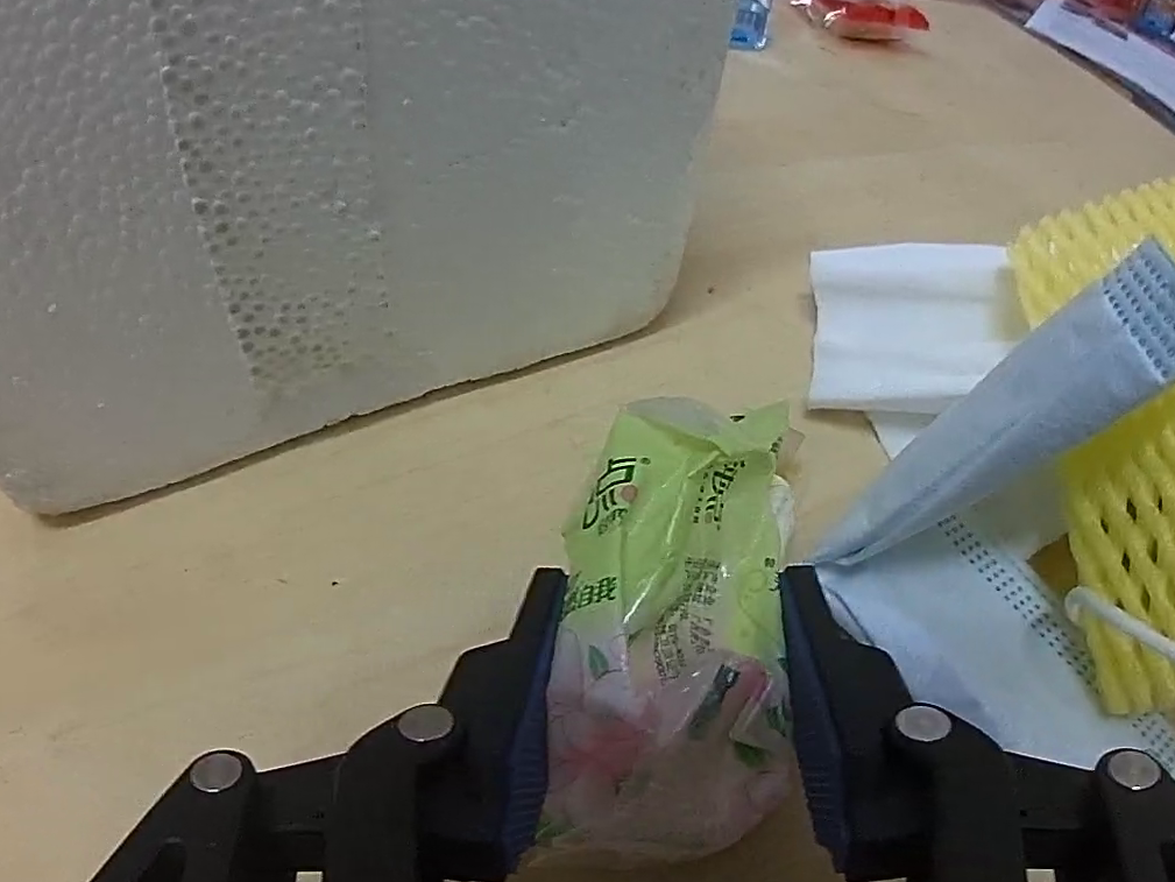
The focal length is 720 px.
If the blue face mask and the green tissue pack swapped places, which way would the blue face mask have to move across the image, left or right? left
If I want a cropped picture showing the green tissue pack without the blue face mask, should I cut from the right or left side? right
